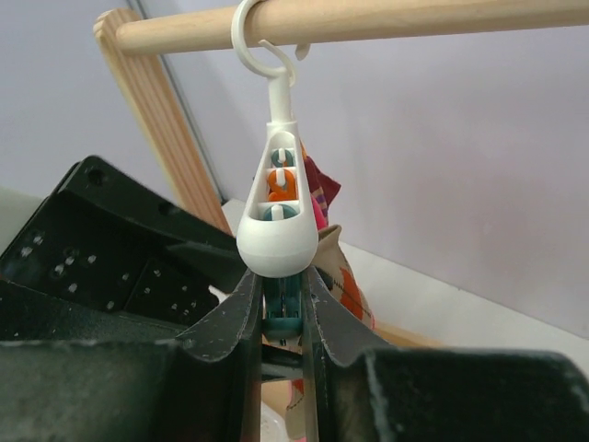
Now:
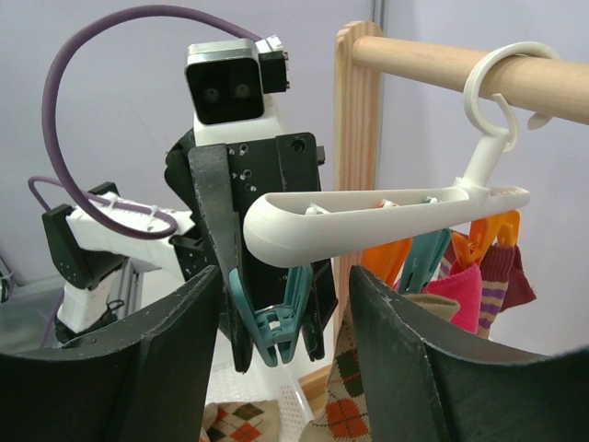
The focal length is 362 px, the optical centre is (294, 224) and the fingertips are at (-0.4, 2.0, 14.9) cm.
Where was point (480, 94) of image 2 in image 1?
[248, 44]
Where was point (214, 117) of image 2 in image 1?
out of view
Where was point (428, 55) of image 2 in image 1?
[189, 24]
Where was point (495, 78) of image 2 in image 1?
[253, 25]
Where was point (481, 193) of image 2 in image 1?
[292, 126]
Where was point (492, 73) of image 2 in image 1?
[249, 21]
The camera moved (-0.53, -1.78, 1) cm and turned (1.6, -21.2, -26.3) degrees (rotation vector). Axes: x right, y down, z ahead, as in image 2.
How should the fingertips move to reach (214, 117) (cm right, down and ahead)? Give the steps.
In image 1: out of view, so can't triangulate
Depth by eye ~ 22.4 cm
Right of the camera = (x - centre x) * depth / focal length = (214 - 294) * 22.4 / 362 = -5.0 cm
Down from the camera = (y - centre y) * depth / focal length = (117 - 224) * 22.4 / 362 = -6.6 cm
From the fingertips = (right, down, depth) - fingertips = (-5.0, -6.6, 22.4) - (-0.4, 2.0, 14.9) = (-4.6, -8.6, 7.5) cm
Would the fingertips close on that exact spot? no
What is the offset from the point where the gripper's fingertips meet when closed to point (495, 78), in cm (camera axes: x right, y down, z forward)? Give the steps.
In image 1: (253, 25)
Lens distortion: small
With the camera's turn undone = (253, 25) rotated by (-1.6, 21.2, 26.3) degrees = (482, 58)
Shift in y = 58 - 78 = -20 px
Pixels from centre = 58 - 224 = -166 px
Depth = (focal length * move down - pixels from centre * move ahead) / shift = (362 * (-1.78) - (-166) * 1) / (-20) = (-644.36 - (-166)) / (-20) = -478.36 / (-20) = 23.9 cm
Right of the camera ~ 13.5 cm
Down from the camera ~ -9.7 cm
From the fingertips = (right, down, depth) - fingertips = (13.5, -9.7, 23.9) - (-0.4, 2.0, 14.9) = (13.9, -11.7, 9.0) cm
Would the fingertips close on that exact spot? no
